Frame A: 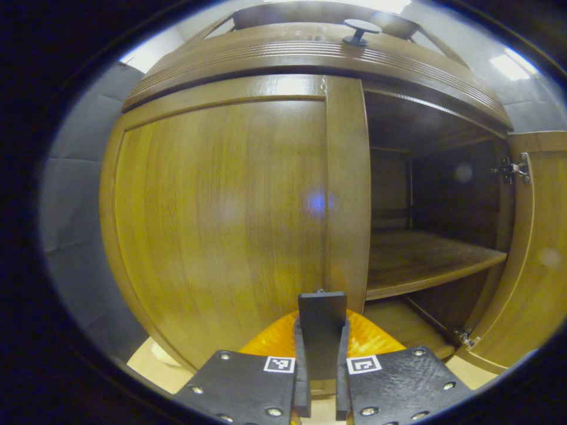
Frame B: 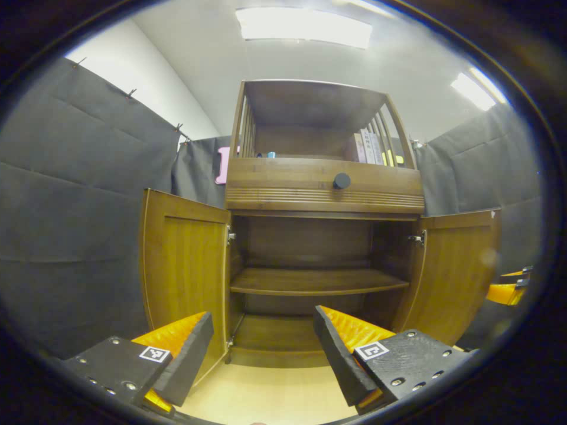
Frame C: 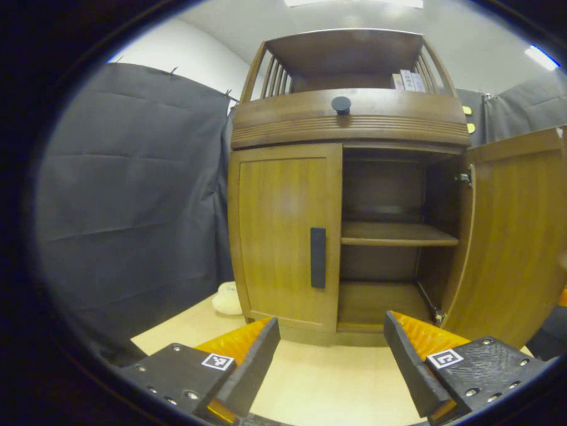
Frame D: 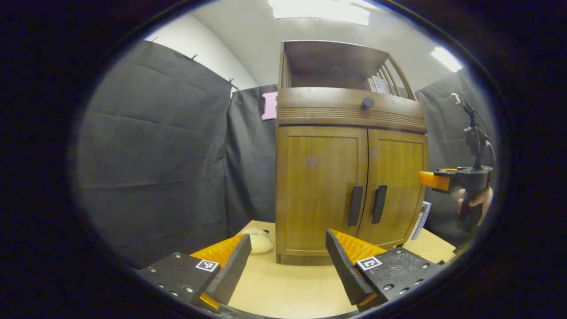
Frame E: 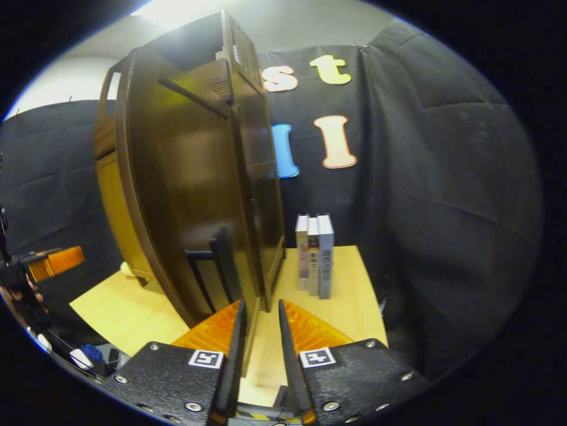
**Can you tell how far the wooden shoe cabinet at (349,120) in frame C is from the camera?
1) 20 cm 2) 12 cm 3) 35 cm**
3) 35 cm

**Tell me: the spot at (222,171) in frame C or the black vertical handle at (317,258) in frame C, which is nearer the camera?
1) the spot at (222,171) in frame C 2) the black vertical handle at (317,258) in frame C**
2) the black vertical handle at (317,258) in frame C

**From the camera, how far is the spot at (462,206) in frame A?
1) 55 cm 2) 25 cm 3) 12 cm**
2) 25 cm

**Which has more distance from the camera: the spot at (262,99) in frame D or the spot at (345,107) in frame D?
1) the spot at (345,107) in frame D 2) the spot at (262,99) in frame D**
2) the spot at (262,99) in frame D

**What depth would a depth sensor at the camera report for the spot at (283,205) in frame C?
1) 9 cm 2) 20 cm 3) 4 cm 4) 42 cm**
4) 42 cm

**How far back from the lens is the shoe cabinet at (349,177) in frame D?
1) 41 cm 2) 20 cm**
1) 41 cm

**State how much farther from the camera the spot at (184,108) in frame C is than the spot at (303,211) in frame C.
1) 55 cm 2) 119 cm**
1) 55 cm

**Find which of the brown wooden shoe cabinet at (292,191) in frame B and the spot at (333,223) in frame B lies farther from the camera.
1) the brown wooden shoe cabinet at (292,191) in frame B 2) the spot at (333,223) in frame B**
2) the spot at (333,223) in frame B

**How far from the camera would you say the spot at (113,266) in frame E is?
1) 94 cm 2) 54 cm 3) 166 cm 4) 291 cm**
1) 94 cm

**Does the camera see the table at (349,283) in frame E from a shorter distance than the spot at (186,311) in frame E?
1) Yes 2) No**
2) No

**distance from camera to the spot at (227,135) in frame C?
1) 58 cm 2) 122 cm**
2) 122 cm

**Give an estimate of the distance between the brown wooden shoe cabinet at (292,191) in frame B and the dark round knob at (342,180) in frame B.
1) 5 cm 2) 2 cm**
1) 5 cm

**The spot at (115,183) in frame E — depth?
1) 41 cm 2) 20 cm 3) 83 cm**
1) 41 cm

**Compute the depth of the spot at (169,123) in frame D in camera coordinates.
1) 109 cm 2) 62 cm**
2) 62 cm

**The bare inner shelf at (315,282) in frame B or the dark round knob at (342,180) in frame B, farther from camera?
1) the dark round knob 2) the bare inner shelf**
2) the bare inner shelf

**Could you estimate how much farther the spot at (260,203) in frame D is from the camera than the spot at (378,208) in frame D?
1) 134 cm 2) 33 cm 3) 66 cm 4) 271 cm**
3) 66 cm

